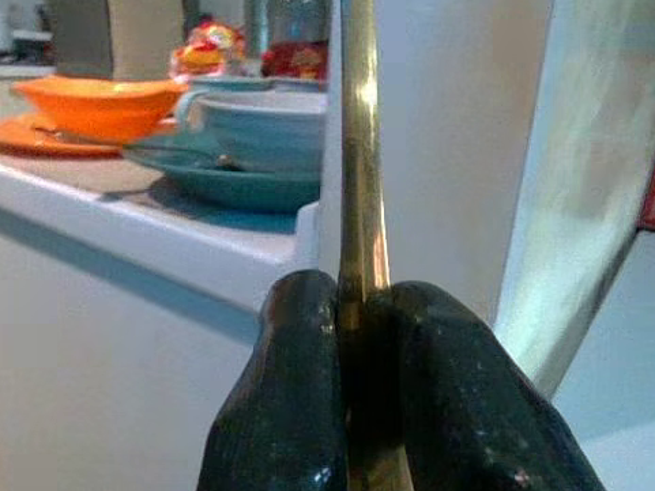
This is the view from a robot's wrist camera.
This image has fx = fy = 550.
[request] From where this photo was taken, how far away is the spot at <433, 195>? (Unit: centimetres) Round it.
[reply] About 20 centimetres
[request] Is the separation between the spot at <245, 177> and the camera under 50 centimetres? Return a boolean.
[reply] True
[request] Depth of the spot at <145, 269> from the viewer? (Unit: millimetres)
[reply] About 366 millimetres
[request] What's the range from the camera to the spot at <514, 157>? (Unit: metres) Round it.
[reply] About 0.18 metres
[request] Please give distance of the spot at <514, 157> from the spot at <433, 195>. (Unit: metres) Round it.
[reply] About 0.03 metres
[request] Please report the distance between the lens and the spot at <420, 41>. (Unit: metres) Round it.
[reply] About 0.19 metres
